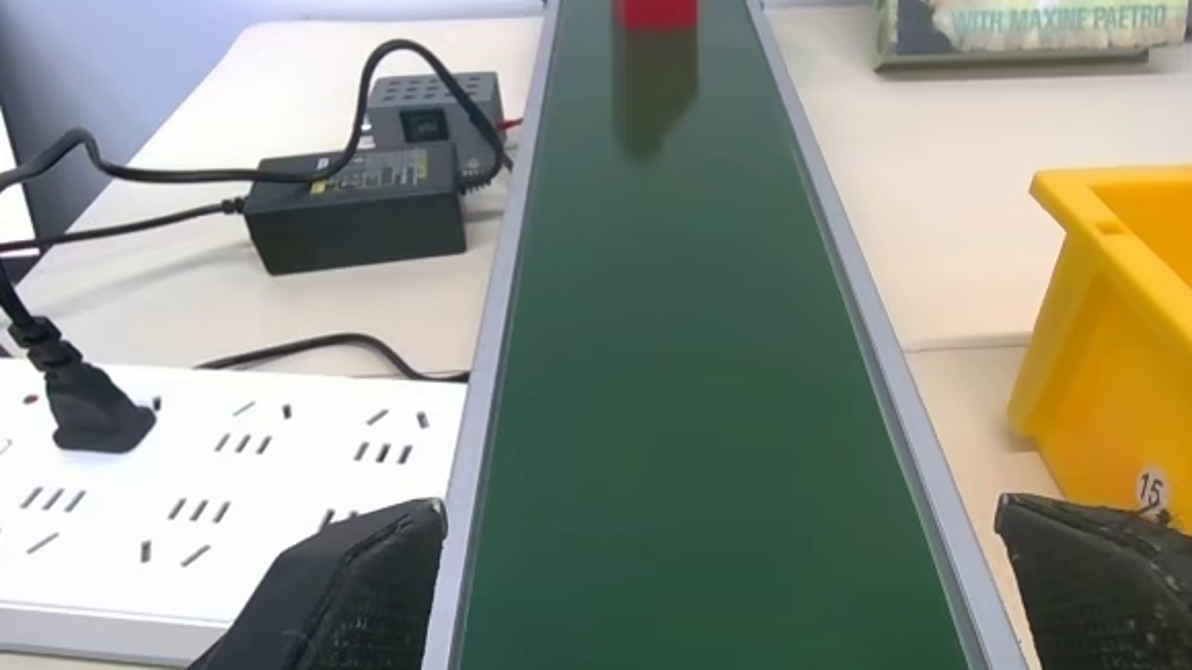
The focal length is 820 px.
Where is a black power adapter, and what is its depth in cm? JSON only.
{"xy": [391, 208], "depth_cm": 34.9}
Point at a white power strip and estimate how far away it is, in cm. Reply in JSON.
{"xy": [134, 553], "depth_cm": 20.9}
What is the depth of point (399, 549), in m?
0.086
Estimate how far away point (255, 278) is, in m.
0.360
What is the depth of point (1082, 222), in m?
0.210
